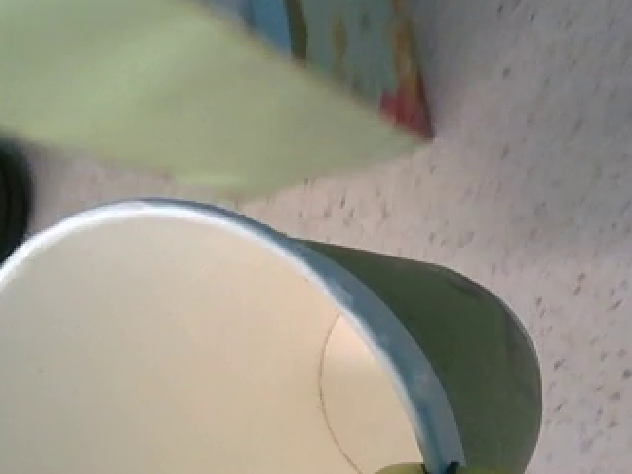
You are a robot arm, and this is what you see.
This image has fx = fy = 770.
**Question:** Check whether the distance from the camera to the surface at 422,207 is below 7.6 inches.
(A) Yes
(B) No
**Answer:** B

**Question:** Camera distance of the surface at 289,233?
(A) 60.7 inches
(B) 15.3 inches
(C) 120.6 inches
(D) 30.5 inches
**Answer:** B

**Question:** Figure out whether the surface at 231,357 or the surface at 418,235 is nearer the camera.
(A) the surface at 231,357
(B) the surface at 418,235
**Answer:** A

